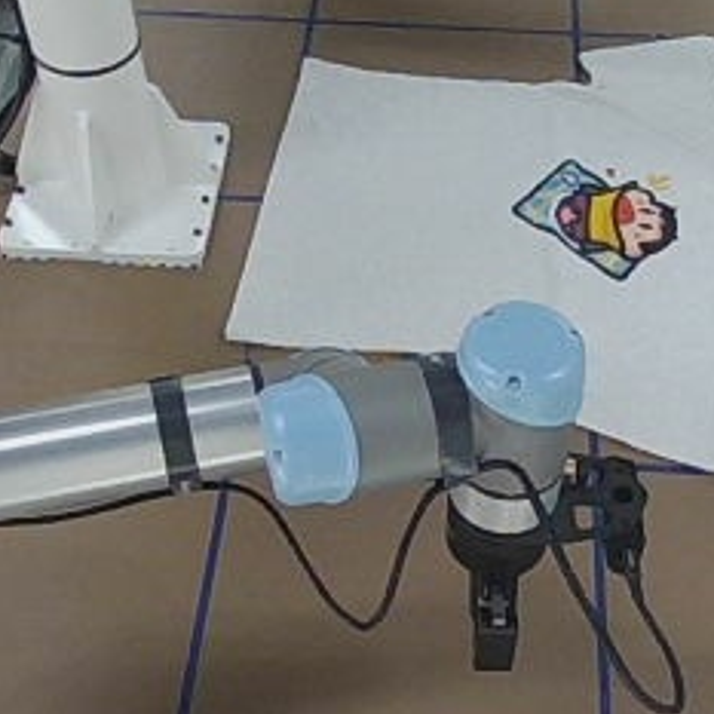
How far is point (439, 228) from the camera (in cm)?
144.9
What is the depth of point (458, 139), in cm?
155.1
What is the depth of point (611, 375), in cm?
130.4
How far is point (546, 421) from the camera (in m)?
0.654
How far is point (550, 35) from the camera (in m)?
1.695
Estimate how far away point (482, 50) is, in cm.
167.8
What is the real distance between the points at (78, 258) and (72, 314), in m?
0.089
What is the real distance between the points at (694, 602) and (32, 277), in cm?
87.7
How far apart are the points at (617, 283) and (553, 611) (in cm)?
47.0
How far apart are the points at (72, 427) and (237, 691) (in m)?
0.419
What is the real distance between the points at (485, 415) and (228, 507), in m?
0.597
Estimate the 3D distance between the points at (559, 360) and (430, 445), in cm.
8.8
